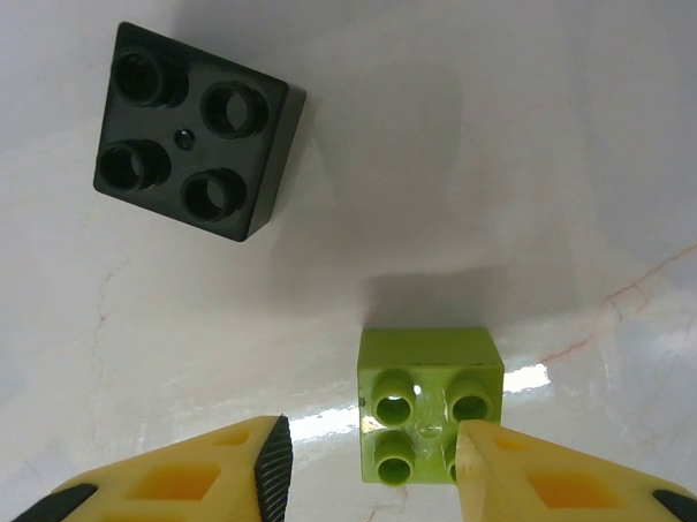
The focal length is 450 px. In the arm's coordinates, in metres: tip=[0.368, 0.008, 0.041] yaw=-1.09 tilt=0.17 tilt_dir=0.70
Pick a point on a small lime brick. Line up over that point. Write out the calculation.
Small lime brick: pixel (429, 421)
Going straight down, the gripper lands at: (373, 426)
Gap right in the picture: about 0.012 m
Gap up in the picture: about 0.001 m
Picture right, in the arm's axes = (cos(yaw), sin(yaw)) = (cos(-1.09), sin(-1.09)) = (0.462, -0.887)
Picture up, in the arm's axes = (-sin(yaw), cos(yaw)) = (0.887, 0.462)
Move = gap right * picture right + gap up * picture up = 0.012 * (0.462, -0.887) + 0.001 * (0.887, 0.462) = (0.006, -0.010) m
Target = tip + move = (0.368, 0.008) + (0.006, -0.010) = (0.374, -0.002) m
Distance to move = sqrt(0.006^2 + (-0.010)^2) = 0.012 m
Lined up before moving (within 0.02 m)? 0.012 < 0.02, so yes
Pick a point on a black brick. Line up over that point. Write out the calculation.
Black brick: pixel (195, 131)
Going straight down, the gripper lands at: (373, 426)
Gap right in the picture: about -0.034 m
Gap up in the picture: about 0.061 m
Picture right, in the arm's axes = (cos(yaw), sin(yaw)) = (cos(-1.09), sin(-1.09)) = (0.462, -0.887)
Picture up, in the arm's axes = (-sin(yaw), cos(yaw)) = (0.887, 0.462)
Move = gap right * picture right + gap up * picture up = -0.034 * (0.462, -0.887) + 0.061 * (0.887, 0.462) = (0.038, 0.058) m
Target = tip + move = (0.368, 0.008) + (0.038, 0.058) = (0.406, 0.066) m
Distance to move = sqrt(0.038^2 + 0.058^2) = 0.069 m
Lined up before moving (within 0.02 m)? 0.069 >= 0.02, so no
